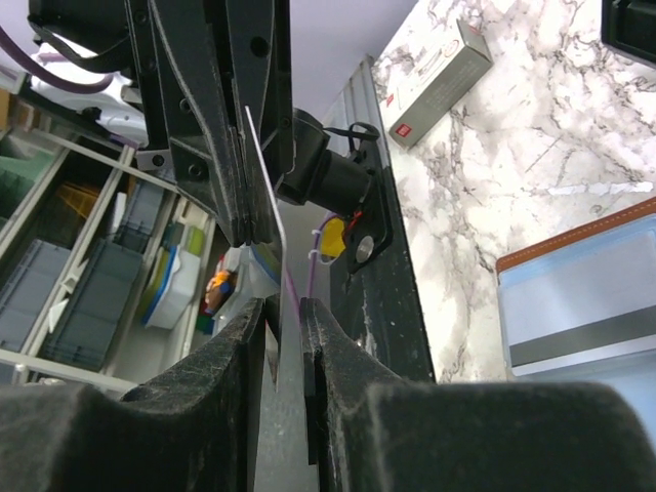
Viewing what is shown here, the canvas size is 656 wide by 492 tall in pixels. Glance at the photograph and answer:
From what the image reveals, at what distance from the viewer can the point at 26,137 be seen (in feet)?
7.94

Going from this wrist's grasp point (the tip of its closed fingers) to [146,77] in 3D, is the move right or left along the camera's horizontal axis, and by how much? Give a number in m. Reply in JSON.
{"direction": "left", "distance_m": 0.068}

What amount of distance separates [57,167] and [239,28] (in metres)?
2.74

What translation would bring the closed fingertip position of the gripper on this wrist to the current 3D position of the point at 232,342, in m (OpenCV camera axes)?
(-0.007, 0.002, -0.051)

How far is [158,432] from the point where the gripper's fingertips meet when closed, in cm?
10.6

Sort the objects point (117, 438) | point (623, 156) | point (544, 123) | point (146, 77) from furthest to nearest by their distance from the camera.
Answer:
1. point (544, 123)
2. point (623, 156)
3. point (146, 77)
4. point (117, 438)

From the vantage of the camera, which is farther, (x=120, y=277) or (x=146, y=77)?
(x=120, y=277)

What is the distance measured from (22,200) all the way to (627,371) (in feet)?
9.16

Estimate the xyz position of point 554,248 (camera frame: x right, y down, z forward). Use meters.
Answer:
(0.131, 0.002, 0.264)

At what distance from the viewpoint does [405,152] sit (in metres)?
0.48

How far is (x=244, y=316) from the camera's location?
118 millimetres

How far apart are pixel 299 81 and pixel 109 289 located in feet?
5.75

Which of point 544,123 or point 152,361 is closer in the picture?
point 544,123

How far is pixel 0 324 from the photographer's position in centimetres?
181.8

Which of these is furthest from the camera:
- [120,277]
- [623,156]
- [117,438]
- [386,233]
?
[120,277]

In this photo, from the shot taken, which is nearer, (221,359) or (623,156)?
(221,359)

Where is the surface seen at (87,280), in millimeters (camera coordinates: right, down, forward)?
(-1147, 164, 2052)

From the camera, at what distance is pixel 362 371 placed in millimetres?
82

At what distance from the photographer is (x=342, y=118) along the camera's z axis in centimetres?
69.5

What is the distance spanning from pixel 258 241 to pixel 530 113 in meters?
0.27

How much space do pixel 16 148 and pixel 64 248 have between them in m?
0.74

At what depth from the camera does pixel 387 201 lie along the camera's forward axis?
47.5 cm

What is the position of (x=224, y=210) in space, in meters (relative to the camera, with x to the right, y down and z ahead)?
(-0.037, -0.013, 0.157)

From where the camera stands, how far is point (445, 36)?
0.42 meters

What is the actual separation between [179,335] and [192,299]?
201 millimetres

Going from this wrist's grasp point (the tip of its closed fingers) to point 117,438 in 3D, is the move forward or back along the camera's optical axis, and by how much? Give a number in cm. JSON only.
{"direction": "back", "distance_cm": 11.4}

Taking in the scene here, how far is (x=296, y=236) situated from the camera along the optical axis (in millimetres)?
666
